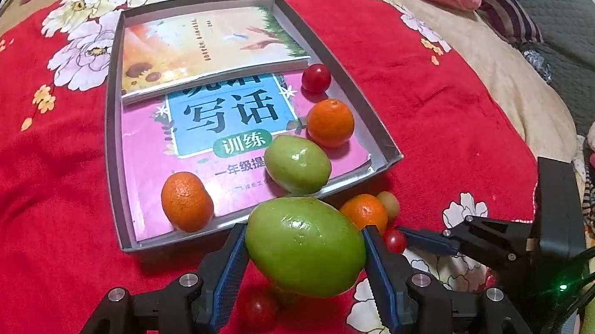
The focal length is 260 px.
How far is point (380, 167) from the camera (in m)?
0.226
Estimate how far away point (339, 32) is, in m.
0.332
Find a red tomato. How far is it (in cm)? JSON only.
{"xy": [316, 78], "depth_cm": 24.5}
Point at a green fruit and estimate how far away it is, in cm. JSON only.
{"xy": [307, 247], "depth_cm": 9.3}
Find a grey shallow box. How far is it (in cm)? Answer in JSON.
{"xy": [372, 133], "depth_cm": 23.7}
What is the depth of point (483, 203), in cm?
25.2
